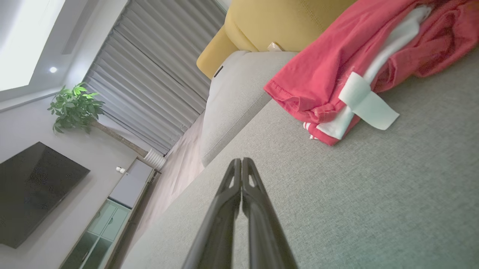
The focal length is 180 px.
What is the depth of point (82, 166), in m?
2.510
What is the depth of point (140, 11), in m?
2.993
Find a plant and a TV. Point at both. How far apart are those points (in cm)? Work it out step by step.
Plant: at (74, 106), depth ≈ 270.5 cm
TV: at (33, 190), depth ≈ 189.7 cm
Gap across the image ≈ 112.6 cm
Depth gap = 270.5 − 189.7 = 80.8 cm
Total distance = √(gap across the image² + depth gap²) = √(112.6² + 80.8²) = 138.6 cm
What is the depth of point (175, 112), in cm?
382.0
